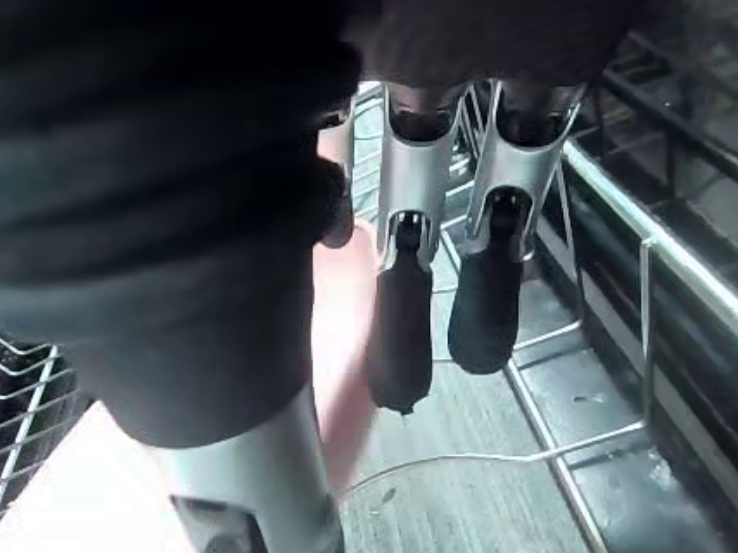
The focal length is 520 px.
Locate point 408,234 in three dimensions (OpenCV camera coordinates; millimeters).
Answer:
(10, -11, 140)

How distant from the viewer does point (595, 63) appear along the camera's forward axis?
90 mm

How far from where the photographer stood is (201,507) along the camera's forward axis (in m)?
0.078

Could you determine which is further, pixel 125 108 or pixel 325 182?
pixel 325 182

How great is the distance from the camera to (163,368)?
0.068 meters

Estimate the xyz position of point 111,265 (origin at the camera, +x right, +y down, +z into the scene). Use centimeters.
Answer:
(-3.0, -0.1, 5.9)

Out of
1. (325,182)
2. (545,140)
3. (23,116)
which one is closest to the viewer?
(23,116)

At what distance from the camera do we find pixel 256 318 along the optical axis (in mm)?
69

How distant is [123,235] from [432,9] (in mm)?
50

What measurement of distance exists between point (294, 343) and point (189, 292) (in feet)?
0.063

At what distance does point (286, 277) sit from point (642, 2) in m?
0.064

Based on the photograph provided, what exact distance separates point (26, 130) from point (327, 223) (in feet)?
0.125

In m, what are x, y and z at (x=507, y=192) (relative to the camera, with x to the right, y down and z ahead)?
(0.034, -0.020, 0.136)

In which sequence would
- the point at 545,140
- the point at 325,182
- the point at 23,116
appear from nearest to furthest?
the point at 23,116
the point at 325,182
the point at 545,140

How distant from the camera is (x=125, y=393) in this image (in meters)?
0.070

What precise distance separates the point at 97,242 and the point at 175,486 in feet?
0.143

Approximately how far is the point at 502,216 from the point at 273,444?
8.8cm

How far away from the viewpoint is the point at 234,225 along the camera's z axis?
6.2 centimetres

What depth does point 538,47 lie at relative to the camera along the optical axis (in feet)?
0.273

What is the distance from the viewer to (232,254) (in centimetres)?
6.3

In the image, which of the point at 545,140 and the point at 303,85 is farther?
the point at 545,140

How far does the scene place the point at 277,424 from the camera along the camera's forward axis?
0.256 feet
